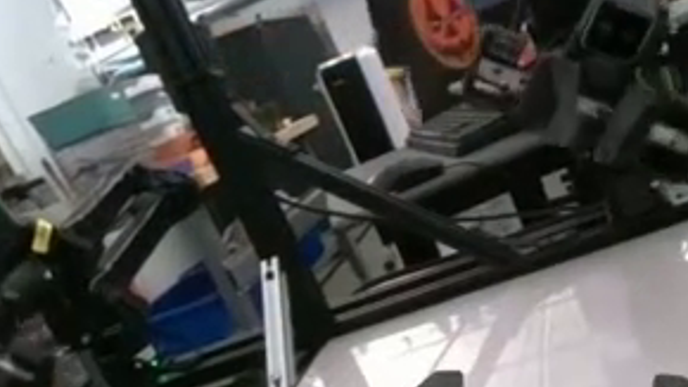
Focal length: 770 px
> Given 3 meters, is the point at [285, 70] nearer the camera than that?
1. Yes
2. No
2.
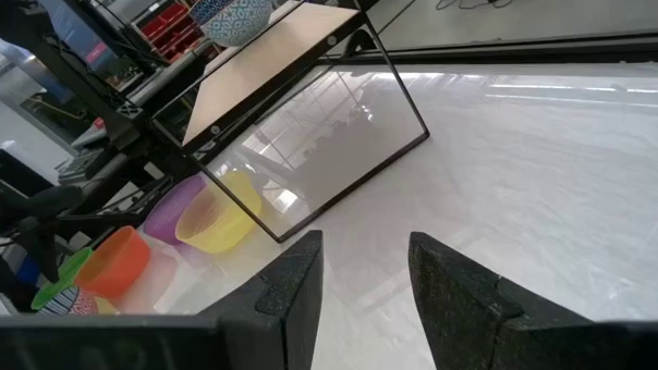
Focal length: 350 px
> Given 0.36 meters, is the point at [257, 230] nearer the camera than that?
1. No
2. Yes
1.
